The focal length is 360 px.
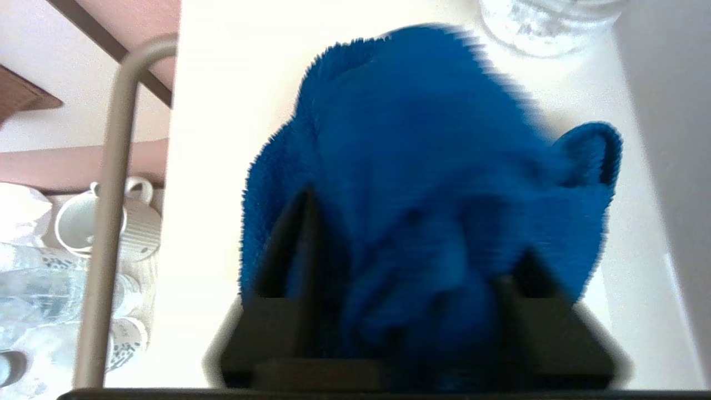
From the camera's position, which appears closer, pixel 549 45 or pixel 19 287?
pixel 549 45

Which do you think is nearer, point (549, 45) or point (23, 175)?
point (549, 45)

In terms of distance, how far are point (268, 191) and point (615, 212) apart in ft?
0.500

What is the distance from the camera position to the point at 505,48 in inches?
7.17

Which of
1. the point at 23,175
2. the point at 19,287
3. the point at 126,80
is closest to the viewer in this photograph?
the point at 126,80

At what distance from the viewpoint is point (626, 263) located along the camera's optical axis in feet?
0.515

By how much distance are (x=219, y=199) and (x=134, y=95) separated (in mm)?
106

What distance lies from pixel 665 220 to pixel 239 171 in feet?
0.613

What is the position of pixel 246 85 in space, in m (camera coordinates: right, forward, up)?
(-0.056, 0.183, 0.060)

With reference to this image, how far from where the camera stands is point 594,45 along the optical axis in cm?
17.4

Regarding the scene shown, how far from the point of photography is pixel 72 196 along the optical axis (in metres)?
0.627

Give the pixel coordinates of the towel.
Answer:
[432,155]

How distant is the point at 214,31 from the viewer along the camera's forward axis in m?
0.192

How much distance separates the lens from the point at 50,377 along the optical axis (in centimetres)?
40.8

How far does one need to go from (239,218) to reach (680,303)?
18.9cm

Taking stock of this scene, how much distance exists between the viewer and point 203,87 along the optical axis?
0.184m

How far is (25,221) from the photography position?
0.602 m

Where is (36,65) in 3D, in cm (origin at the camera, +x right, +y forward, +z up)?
(-23.3, 26.3, 10.1)
